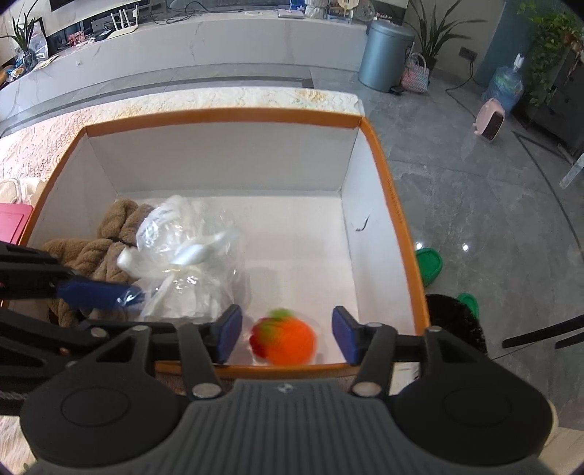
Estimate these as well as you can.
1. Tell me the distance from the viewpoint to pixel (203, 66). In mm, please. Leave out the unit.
1293
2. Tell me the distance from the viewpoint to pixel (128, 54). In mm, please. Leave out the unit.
1133
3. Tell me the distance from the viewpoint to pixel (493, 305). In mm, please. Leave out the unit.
706
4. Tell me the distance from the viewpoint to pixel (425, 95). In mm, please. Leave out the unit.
1333
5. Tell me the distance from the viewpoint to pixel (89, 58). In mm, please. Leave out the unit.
1064
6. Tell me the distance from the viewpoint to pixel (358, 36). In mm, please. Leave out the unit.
1151
